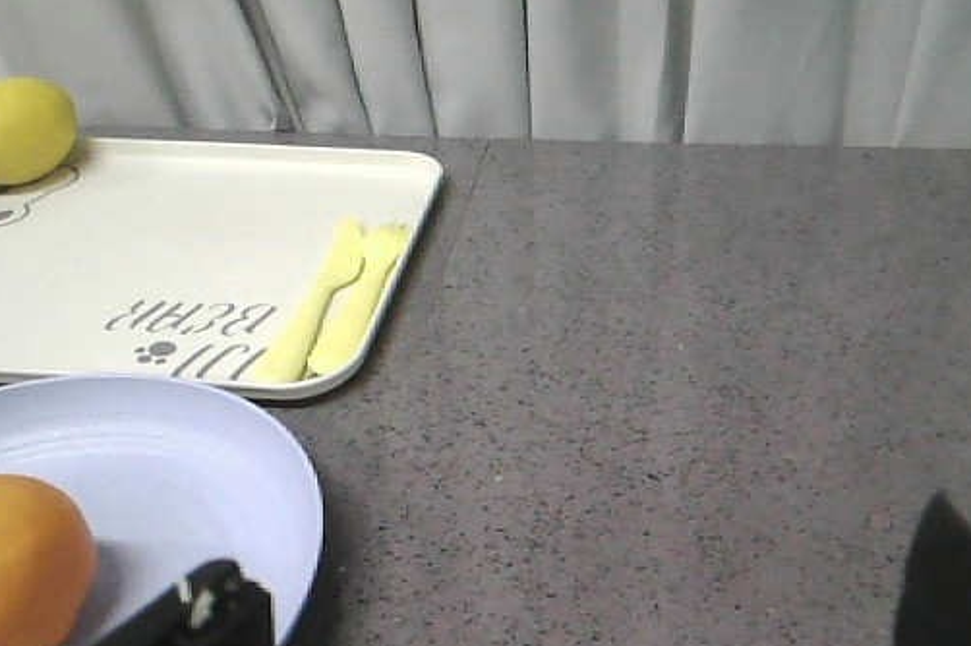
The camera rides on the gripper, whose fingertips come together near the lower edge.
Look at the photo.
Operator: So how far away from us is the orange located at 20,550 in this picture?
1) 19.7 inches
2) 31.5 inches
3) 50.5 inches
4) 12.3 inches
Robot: 4
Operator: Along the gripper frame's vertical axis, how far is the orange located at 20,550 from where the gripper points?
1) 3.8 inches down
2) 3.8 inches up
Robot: 1
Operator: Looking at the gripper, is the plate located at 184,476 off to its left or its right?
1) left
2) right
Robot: 1
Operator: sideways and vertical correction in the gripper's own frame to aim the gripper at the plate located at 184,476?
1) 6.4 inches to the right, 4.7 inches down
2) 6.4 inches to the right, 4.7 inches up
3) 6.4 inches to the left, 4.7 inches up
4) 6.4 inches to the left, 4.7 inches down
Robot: 4
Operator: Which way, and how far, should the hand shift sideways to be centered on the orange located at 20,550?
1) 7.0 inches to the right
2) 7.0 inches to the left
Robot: 2
